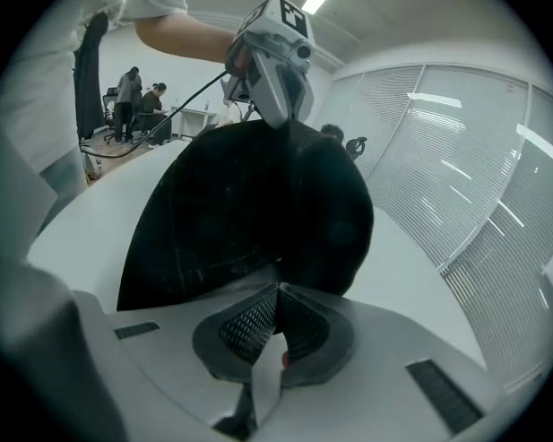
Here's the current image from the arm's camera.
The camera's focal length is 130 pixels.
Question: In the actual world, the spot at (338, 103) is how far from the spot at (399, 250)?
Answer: 269.0 cm

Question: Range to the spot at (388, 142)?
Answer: 98.0 cm

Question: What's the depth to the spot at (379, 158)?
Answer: 107.8 cm

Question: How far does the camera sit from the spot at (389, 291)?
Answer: 16.6 cm

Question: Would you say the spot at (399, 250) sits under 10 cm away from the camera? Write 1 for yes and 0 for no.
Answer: 0

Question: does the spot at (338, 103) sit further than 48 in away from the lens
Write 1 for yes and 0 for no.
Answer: 1

